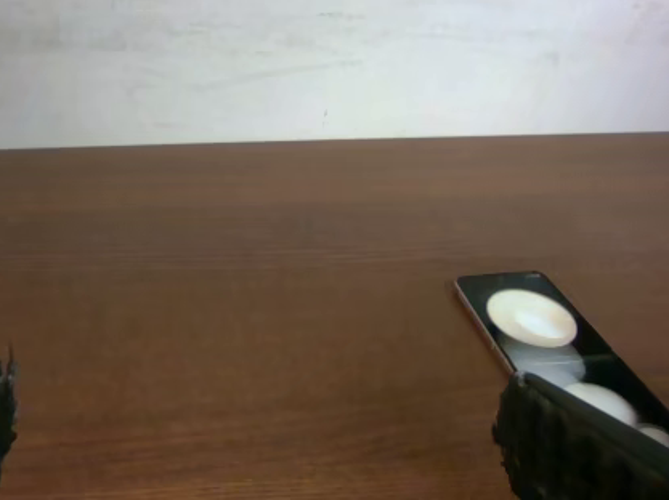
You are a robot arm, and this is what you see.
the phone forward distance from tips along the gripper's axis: 193 mm
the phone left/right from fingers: 183 mm to the right
